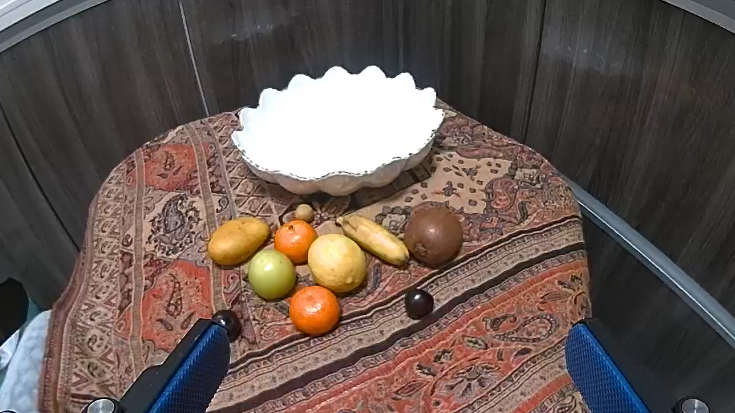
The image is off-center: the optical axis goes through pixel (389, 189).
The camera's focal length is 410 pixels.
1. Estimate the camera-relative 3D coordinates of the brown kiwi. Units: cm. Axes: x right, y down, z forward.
(3.5, 3.6, 40.0)
